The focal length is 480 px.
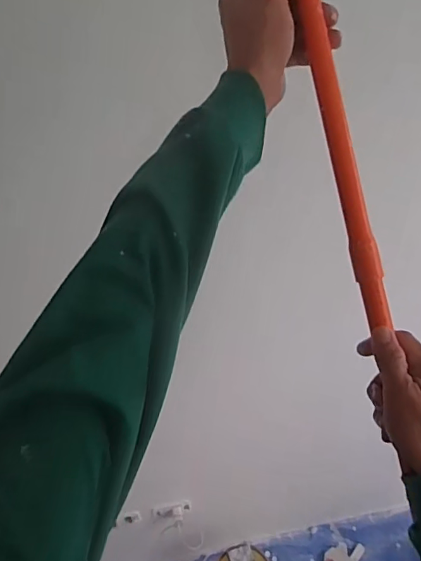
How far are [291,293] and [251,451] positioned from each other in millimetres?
570

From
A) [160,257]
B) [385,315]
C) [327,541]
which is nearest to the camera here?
[160,257]

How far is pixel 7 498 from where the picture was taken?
0.267m

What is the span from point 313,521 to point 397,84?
1.448 meters

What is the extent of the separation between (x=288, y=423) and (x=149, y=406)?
1.416 meters

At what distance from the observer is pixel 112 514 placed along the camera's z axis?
0.323m

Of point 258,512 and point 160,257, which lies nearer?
point 160,257

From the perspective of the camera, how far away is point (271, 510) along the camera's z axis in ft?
5.321

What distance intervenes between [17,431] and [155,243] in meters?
0.158

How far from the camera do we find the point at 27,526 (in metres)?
0.265

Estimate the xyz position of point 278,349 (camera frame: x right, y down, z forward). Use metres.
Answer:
(0.239, 0.245, 1.682)

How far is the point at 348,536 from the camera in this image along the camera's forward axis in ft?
5.113

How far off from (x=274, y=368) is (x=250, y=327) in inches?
6.81

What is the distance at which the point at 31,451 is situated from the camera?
286mm

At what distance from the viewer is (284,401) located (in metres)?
1.680

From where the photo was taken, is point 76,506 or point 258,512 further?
point 258,512

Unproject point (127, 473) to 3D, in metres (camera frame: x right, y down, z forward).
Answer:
(-0.058, 0.134, 0.333)

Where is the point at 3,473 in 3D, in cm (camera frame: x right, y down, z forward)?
(-11.7, 10.9, 27.3)

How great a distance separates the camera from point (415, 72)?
1.476 meters

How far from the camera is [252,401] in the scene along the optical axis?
5.499 feet

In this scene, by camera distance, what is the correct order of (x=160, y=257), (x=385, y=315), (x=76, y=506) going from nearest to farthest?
(x=76, y=506)
(x=160, y=257)
(x=385, y=315)

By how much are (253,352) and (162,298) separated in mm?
1351
